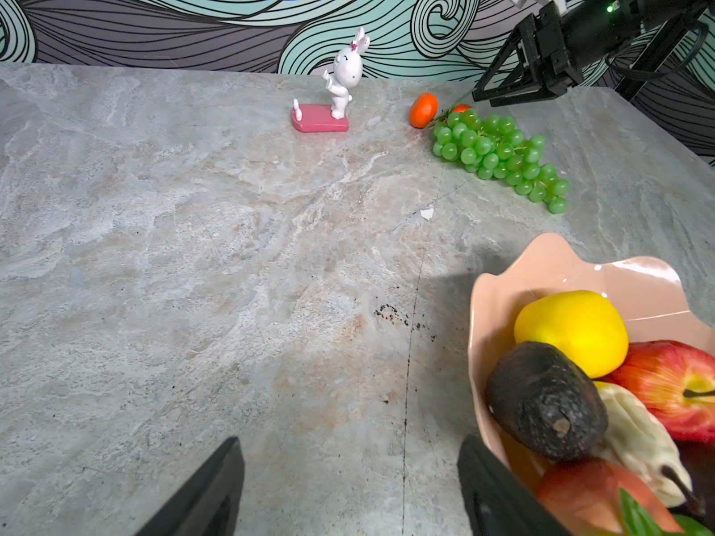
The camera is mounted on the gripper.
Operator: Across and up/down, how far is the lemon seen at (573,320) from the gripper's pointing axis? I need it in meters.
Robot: 0.151 meters right, then 0.027 meters down.
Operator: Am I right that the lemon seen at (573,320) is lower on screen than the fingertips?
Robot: No.
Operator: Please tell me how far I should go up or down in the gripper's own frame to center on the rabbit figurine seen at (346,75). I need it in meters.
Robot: 0.128 meters up.
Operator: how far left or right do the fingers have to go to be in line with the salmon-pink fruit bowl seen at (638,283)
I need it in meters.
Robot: 0.251 meters right.
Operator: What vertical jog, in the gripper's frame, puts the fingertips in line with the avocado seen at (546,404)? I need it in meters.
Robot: 0.027 meters down.
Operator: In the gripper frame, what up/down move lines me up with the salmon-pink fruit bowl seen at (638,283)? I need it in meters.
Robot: 0.034 meters down.
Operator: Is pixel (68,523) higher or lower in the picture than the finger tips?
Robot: Lower.
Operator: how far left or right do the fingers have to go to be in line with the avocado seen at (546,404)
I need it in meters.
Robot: 0.093 meters right.
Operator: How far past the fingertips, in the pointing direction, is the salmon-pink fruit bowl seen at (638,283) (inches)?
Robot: 6.4 inches.
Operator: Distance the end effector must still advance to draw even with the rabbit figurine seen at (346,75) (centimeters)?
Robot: 36.9 centimeters.
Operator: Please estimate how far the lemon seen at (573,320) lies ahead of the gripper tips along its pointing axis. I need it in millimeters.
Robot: 103 millimeters.
